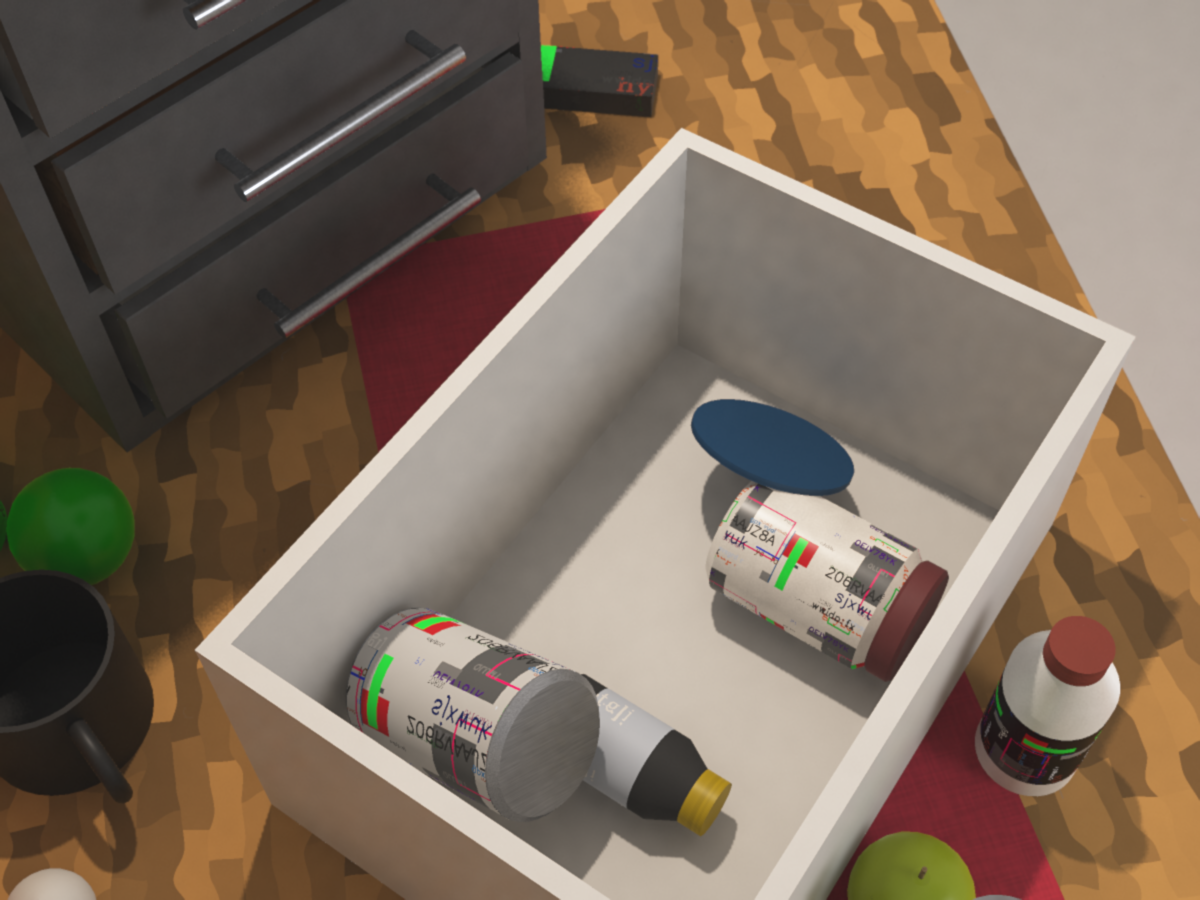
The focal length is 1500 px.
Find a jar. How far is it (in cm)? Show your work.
Pixel: (825, 577)
Endpoints: (790, 633), (857, 516)
Apparent size = √((857 − 790)² + (633 − 516)²) = 135 px
Actual size ≈ 7.0 cm
Distance from the camera = focal length × actual size ÷ apparent size = 1500 × 7.0 ÷ 135 = 77.8 cm
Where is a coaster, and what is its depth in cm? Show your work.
Pixel: (772, 447)
Endpoints: (693, 416), (851, 479)
Apparent size = √((851 − 693)² + (479 − 416)²) = 170 px
Actual size ≈ 9.3 cm
Distance from the camera = focal length × actual size ÷ apparent size = 1500 × 9.3 ÷ 170 = 82.1 cm
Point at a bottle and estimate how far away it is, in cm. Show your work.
Pixel: (652, 766)
Endpoints: (615, 800), (663, 722)
Apparent size = √((663 − 615)² + (800 − 722)²) = 92 px
Actual size ≈ 4.5 cm
Distance from the camera = focal length × actual size ÷ apparent size = 1500 × 4.5 ÷ 92 = 73.4 cm
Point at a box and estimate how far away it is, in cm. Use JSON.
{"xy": [599, 80], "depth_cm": 105.4}
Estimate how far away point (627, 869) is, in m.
0.75
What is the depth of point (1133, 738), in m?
0.79
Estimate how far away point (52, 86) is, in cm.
69.0
